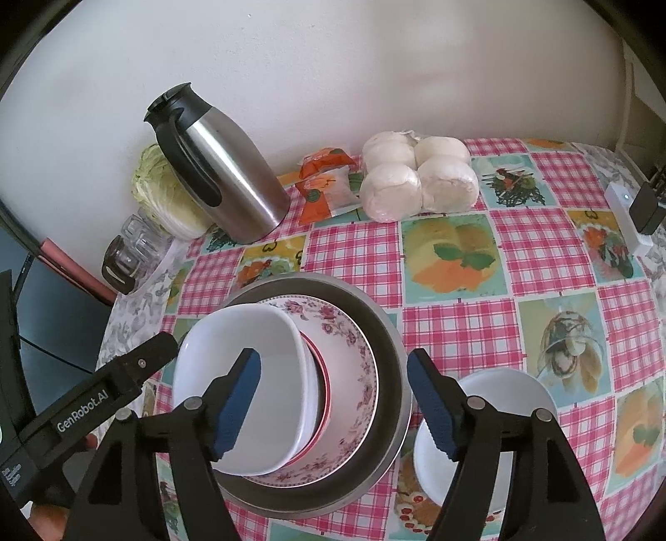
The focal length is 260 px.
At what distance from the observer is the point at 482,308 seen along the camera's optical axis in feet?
0.74

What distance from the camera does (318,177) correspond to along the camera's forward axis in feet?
1.15

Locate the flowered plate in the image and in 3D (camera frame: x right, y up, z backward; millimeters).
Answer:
(349, 374), at (16, -77, -212)

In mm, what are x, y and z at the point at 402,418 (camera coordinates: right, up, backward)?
(50, -94, -160)

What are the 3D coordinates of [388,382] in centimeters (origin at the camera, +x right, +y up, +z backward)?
(4.2, -7.2, -18.0)

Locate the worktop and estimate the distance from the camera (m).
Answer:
(458, 320), 0.230 m

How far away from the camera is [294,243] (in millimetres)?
359

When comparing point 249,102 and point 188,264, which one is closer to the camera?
point 249,102

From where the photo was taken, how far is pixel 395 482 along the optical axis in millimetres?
176

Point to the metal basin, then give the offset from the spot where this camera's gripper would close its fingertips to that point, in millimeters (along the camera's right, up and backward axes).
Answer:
(386, 354), offset (42, -16, -61)

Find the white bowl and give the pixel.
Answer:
(279,381)

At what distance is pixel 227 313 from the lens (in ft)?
0.54

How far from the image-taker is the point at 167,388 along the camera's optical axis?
319 millimetres

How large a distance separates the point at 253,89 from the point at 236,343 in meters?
0.43

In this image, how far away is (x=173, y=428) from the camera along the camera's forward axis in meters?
0.06

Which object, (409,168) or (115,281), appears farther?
(115,281)

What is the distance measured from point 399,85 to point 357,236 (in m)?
0.28

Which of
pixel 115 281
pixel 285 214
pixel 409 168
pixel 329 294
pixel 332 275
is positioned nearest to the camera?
pixel 329 294

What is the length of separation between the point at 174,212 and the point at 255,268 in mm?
196

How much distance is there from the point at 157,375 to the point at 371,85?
23.71 inches

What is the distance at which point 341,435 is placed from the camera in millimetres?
185
